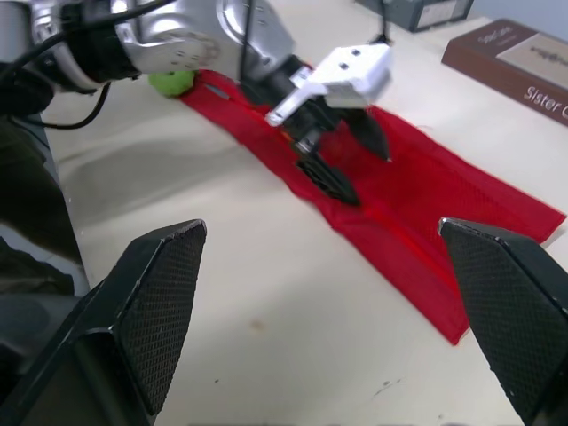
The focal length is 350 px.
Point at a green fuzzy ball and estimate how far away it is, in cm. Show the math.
Location: (172, 84)
Edges: (150, 83), (193, 83)
Span in pixels = 193 - 150 = 43 px
Actual span ≈ 5.4 cm
Depth = focal length * actual span / span in pixels = 350 * 5.4 / 43 = 44.0 cm
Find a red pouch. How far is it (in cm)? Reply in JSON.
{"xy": [427, 185], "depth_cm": 34.8}
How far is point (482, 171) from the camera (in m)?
0.362
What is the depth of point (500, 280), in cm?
7.3
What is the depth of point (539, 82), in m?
0.436
